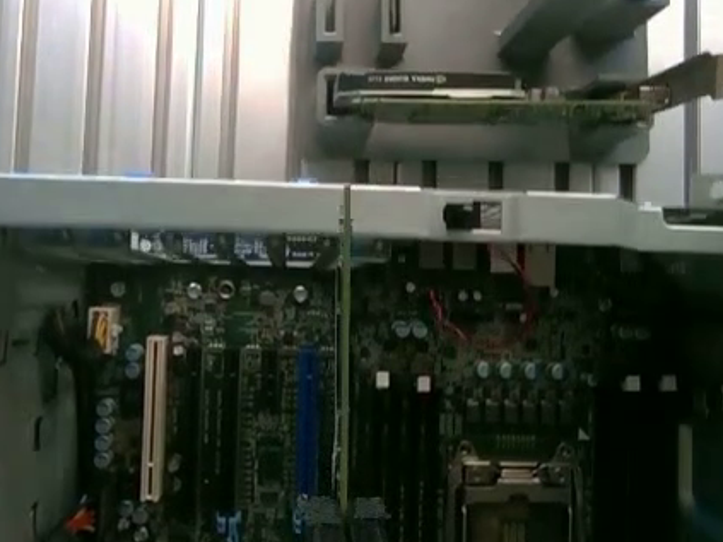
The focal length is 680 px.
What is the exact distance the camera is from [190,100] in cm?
38.5

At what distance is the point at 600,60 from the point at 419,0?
114 millimetres

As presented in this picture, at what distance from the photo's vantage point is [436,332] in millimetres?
377

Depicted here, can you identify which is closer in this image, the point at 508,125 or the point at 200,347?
the point at 200,347

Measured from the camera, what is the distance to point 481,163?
405mm

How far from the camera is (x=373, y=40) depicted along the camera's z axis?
1.283ft

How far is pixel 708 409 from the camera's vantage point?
36.6cm

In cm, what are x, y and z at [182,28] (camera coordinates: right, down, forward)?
(-10.5, -14.3, 38.7)

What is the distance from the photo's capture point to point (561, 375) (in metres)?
0.376

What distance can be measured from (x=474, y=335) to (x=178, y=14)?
0.829 feet

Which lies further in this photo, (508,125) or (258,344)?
(508,125)

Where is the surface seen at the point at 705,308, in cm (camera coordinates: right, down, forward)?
(17.7, 1.9, 36.1)

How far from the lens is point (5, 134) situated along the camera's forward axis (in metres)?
0.372

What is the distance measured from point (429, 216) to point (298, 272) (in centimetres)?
15.6

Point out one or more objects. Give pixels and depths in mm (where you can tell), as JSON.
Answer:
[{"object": "processor socket", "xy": [515, 508], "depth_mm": 373}, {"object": "ram", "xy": [344, 365]}]

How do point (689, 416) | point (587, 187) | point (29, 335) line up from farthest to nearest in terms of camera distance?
point (587, 187) > point (689, 416) > point (29, 335)

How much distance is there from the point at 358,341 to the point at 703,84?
0.205 m

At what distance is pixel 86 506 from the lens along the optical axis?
1.073ft
